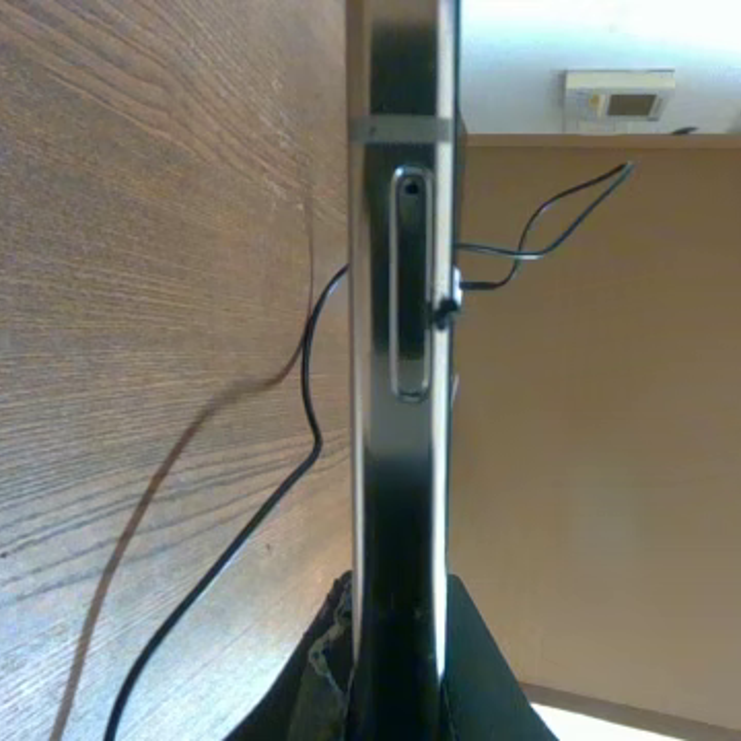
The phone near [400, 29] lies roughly 7 cm from the fingertips.
